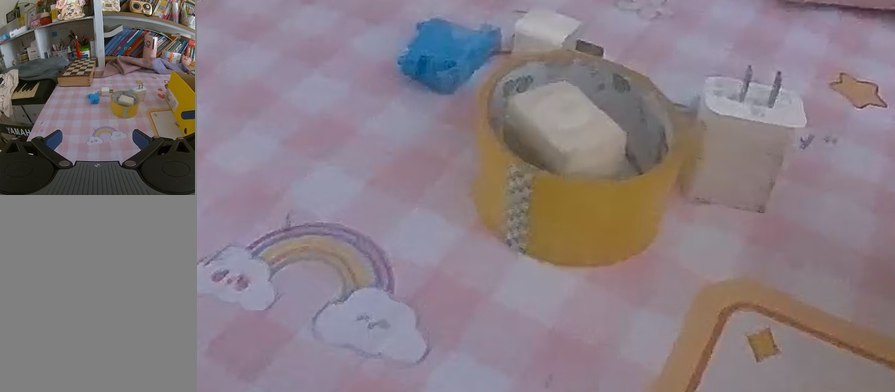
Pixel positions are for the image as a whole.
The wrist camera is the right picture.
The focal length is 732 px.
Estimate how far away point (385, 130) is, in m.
0.34
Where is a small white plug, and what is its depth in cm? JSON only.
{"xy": [547, 32], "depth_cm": 37.0}
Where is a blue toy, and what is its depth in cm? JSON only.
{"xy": [441, 53], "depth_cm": 35.6}
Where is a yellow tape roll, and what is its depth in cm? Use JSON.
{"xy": [577, 186], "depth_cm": 26.8}
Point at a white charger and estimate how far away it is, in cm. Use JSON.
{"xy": [743, 151], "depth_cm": 30.7}
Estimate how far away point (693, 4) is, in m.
0.46
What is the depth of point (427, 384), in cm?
25.0
